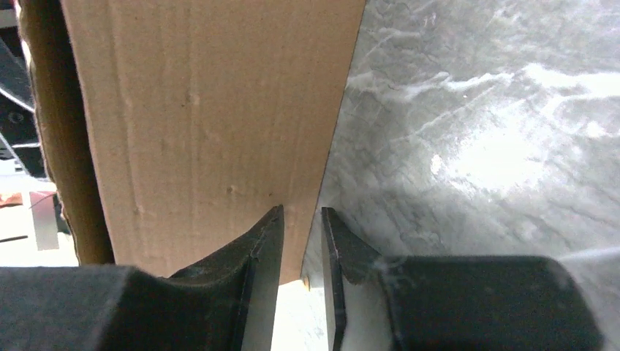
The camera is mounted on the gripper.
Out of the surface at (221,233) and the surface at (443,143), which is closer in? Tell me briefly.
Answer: The surface at (443,143) sits closer.
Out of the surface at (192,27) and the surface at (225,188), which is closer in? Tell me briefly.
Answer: The surface at (192,27) sits closer.
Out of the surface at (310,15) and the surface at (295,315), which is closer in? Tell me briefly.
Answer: The surface at (310,15) sits closer.
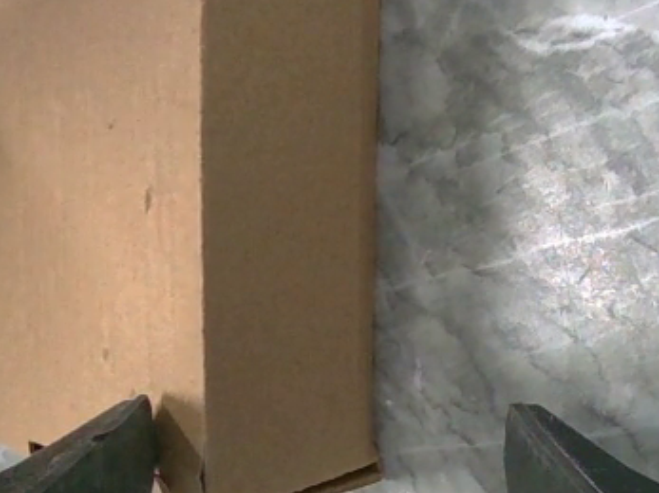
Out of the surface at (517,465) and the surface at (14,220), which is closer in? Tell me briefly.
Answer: The surface at (517,465) sits closer.
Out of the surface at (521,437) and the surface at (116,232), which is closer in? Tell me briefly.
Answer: The surface at (521,437) sits closer.
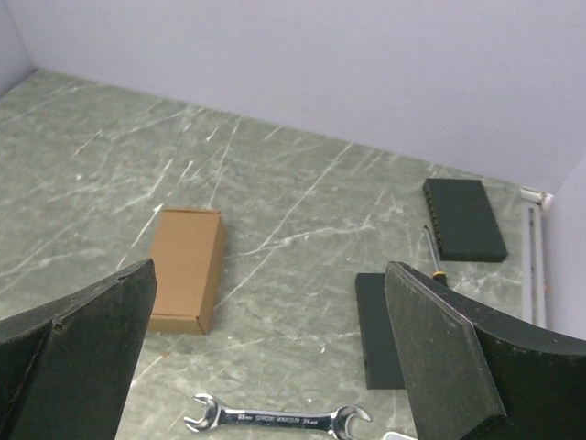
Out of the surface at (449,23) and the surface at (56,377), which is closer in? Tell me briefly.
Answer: The surface at (56,377) sits closer.
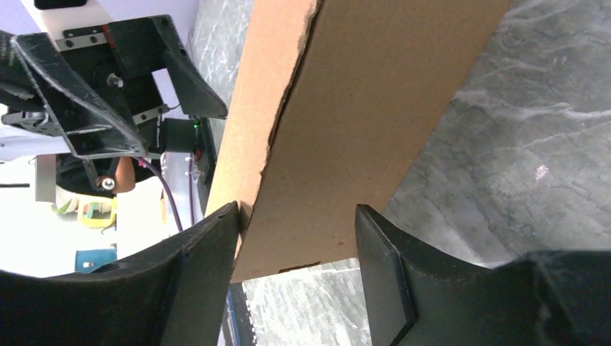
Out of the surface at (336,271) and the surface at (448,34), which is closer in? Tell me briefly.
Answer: The surface at (448,34) sits closer.
